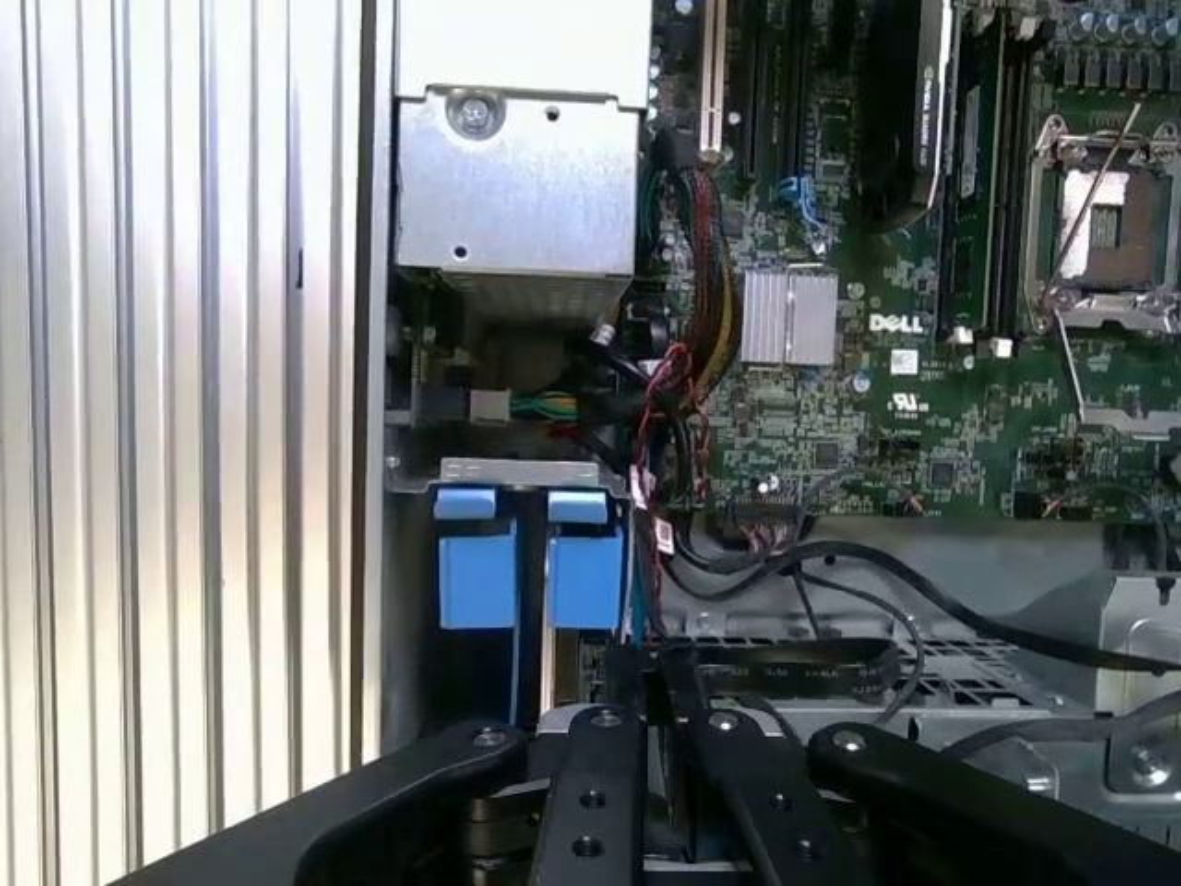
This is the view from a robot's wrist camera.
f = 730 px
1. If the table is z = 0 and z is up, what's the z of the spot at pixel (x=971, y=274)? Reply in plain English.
The spot at pixel (x=971, y=274) is 0.037 m above the table.
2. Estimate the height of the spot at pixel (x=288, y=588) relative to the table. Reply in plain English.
Relative to the table, the height of the spot at pixel (x=288, y=588) is 0.000 m.
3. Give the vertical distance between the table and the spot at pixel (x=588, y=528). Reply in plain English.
Relative to the table, the height of the spot at pixel (x=588, y=528) is 0.152 m.
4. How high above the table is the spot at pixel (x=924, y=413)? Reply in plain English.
Measured up from the table, the spot at pixel (x=924, y=413) is at 0.016 m.
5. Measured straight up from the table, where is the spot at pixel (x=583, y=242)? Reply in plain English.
Measured up from the table, the spot at pixel (x=583, y=242) is at 0.164 m.
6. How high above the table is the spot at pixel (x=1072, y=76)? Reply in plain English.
Measured up from the table, the spot at pixel (x=1072, y=76) is at 0.020 m.
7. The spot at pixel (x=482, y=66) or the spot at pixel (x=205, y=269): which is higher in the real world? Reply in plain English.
Of the spot at pixel (x=482, y=66) and the spot at pixel (x=205, y=269), the spot at pixel (x=482, y=66) is higher.
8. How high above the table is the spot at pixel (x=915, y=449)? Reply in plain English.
Relative to the table, the height of the spot at pixel (x=915, y=449) is 0.018 m.
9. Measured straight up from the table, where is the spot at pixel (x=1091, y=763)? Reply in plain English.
The spot at pixel (x=1091, y=763) is 0.096 m above the table.
